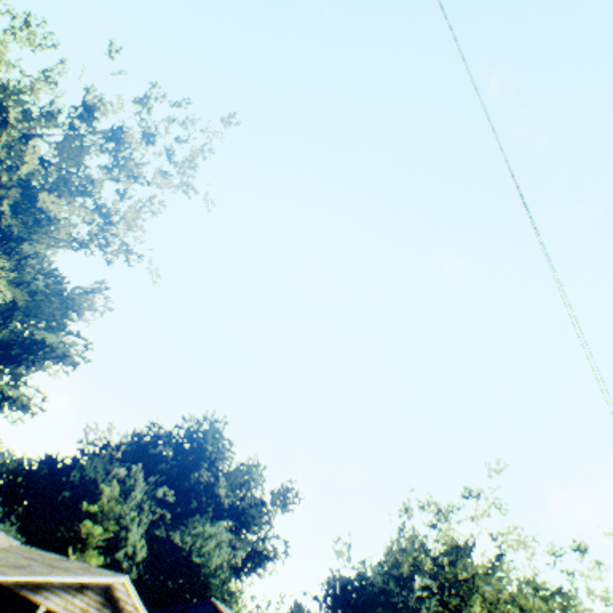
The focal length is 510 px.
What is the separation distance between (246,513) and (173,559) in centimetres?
998

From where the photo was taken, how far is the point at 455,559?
36636 millimetres

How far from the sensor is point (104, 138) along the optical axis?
62.6ft

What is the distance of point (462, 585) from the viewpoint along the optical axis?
37309 millimetres

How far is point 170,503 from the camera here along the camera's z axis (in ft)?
192

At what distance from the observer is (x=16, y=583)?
70.1ft

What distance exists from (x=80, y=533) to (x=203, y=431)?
68.7 ft

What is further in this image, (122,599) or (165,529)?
(165,529)

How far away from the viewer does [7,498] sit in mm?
57705

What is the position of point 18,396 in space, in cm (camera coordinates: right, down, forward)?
(-2812, 851, 5137)

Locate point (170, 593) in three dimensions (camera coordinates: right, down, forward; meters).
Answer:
(-14.20, 29.54, 56.47)

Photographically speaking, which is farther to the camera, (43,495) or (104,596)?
(43,495)

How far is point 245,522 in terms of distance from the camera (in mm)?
62765

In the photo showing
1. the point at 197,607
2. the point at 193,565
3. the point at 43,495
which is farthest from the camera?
the point at 43,495

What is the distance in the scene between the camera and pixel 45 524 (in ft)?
195

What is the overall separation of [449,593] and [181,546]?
32461 millimetres

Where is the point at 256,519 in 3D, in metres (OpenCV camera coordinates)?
(-5.78, 24.35, 61.86)

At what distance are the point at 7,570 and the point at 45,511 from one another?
40.3 m

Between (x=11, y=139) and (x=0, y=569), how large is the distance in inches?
661

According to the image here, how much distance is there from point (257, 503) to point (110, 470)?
17.4 m

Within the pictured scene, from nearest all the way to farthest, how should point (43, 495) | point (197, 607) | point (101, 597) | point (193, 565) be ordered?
point (101, 597), point (197, 607), point (193, 565), point (43, 495)

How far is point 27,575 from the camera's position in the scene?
21140 millimetres
